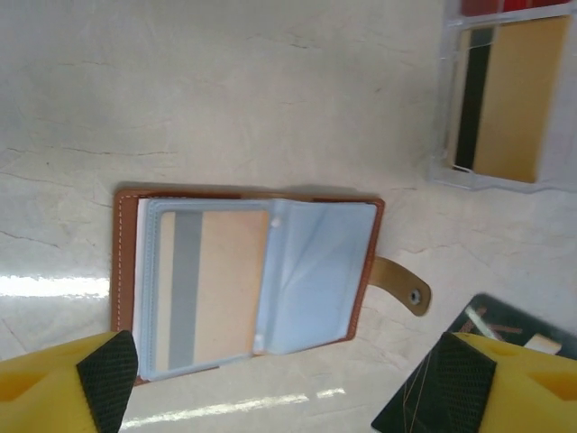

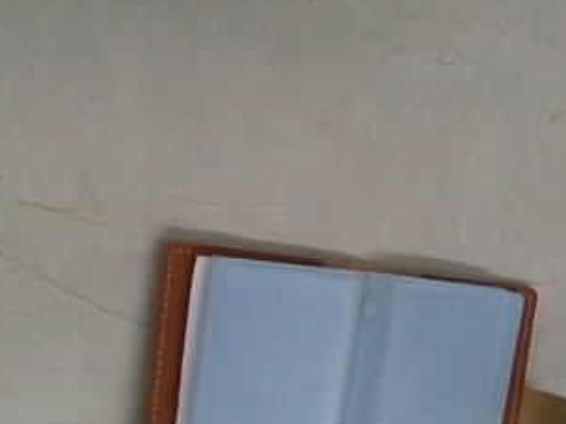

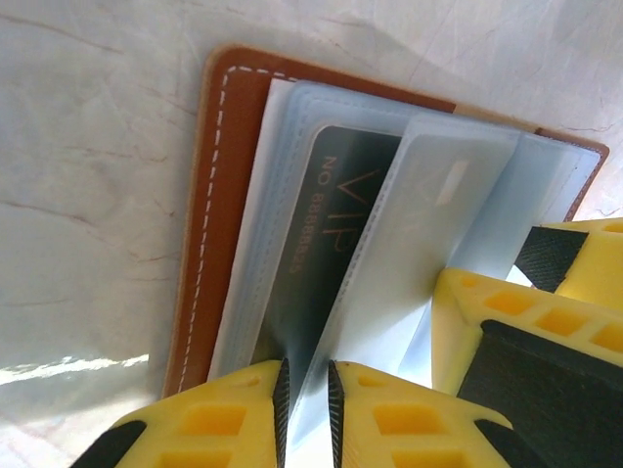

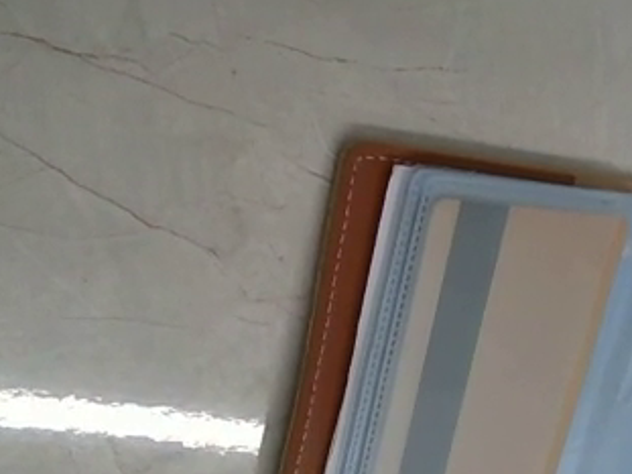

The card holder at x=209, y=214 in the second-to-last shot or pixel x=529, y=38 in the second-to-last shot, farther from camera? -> pixel x=529, y=38 in the second-to-last shot
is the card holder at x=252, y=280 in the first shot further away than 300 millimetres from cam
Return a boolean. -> False
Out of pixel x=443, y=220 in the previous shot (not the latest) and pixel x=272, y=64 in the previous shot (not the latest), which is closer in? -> pixel x=272, y=64 in the previous shot (not the latest)
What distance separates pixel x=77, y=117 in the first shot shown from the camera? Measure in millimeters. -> 138
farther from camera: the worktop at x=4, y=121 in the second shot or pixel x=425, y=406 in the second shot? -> pixel x=425, y=406 in the second shot
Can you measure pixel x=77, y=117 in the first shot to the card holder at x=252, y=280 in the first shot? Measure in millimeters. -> 110
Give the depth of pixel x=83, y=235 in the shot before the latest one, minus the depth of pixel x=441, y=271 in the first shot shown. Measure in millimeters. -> -228
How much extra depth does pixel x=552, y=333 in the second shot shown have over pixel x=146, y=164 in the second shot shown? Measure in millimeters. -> 83
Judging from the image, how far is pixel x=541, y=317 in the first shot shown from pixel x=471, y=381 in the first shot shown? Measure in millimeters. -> 451
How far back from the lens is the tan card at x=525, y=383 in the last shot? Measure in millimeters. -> 187
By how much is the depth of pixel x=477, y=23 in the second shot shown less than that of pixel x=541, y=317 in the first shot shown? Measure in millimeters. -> 145
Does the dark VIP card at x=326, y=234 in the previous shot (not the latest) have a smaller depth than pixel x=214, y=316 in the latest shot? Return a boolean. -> True
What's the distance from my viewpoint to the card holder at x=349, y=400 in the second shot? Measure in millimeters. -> 253
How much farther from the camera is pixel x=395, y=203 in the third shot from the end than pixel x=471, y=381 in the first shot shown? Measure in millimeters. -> 192
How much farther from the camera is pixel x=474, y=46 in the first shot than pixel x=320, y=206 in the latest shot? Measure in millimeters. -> 44
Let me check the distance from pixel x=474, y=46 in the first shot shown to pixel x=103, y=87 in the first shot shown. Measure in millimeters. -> 204
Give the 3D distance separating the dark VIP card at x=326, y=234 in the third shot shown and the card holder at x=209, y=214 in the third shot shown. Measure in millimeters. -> 25
